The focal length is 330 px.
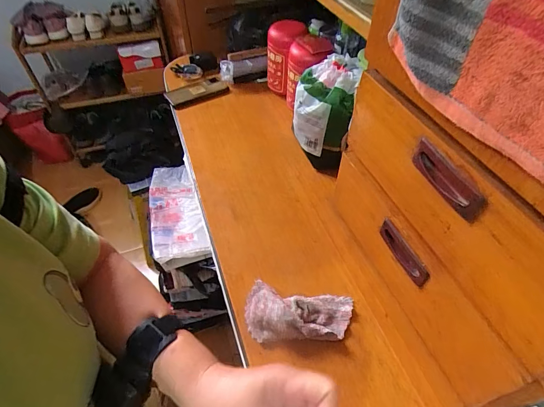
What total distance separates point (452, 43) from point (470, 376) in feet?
1.20

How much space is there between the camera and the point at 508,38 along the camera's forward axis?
243 mm

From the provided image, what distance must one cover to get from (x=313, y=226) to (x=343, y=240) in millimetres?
65

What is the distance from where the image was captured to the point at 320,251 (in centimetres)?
59.9

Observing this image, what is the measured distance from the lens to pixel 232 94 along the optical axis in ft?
3.30

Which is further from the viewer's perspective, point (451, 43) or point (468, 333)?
point (468, 333)

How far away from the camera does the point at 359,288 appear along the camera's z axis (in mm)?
551

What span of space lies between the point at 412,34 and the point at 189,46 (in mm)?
1145

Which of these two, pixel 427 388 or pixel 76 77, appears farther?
pixel 76 77

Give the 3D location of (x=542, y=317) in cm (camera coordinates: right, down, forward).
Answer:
(23.1, 9.7, 28.5)

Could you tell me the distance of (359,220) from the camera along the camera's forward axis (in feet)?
1.87

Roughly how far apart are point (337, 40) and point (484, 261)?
0.68m

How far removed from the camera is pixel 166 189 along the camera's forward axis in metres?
1.21

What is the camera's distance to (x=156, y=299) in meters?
0.35

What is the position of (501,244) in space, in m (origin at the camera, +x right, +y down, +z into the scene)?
(0.214, 0.038, 0.311)

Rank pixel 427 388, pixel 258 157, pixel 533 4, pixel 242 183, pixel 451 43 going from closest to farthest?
pixel 533 4 < pixel 451 43 < pixel 427 388 < pixel 242 183 < pixel 258 157

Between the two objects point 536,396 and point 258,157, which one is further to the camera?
point 258,157

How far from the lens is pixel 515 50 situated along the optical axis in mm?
238

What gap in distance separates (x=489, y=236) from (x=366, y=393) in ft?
0.89

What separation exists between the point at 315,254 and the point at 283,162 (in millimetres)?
276

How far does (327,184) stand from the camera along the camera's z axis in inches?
28.59

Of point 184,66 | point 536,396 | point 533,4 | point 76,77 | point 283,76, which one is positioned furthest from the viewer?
point 76,77

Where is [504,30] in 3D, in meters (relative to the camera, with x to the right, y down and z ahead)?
(0.170, -0.127, 0.245)
